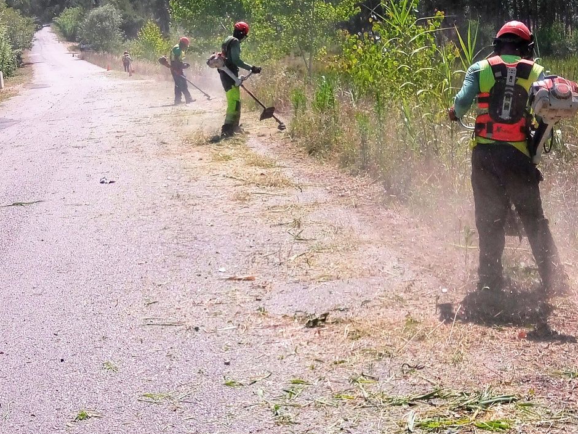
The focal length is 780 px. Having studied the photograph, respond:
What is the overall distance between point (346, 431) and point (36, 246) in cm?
458

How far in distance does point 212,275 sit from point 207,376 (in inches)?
73.6

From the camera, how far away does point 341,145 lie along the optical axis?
10.7 meters

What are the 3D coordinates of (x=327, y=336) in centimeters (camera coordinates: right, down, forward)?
(24, 74, 478)

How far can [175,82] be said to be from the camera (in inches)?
839

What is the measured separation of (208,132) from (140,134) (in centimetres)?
155

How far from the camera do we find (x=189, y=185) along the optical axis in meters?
9.69

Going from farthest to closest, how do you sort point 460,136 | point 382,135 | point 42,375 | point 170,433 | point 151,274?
1. point 382,135
2. point 460,136
3. point 151,274
4. point 42,375
5. point 170,433

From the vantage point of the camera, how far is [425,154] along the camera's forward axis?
8.15 m

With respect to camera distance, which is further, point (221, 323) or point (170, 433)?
point (221, 323)

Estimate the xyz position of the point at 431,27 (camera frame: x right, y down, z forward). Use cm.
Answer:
(142, -188, 772)

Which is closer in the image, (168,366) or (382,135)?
(168,366)

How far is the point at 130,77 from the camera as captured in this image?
131 feet

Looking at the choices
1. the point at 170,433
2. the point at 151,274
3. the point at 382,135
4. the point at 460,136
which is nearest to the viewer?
the point at 170,433

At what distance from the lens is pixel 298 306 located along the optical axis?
5.37 metres

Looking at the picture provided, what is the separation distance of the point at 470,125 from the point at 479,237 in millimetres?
2773

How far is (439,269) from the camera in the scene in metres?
5.94

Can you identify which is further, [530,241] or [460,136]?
[460,136]

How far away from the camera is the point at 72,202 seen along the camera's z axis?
9.10 meters

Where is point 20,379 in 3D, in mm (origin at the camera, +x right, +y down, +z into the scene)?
(-1520, 917, 4450)

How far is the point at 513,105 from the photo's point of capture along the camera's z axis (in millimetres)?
4954

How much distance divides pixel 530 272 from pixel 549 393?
1.93 meters

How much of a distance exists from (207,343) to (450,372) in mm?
1503
